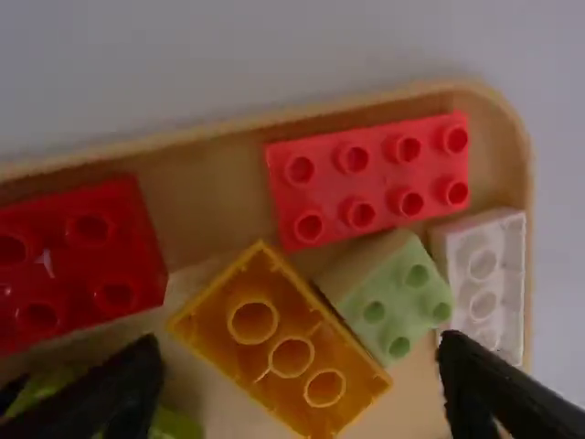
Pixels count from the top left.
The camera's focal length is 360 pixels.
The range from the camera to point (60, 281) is 8.2 centimetres.
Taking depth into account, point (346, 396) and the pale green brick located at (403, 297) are 3.5 centimetres apart.
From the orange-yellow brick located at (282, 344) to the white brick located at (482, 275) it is 7.4 centimetres.
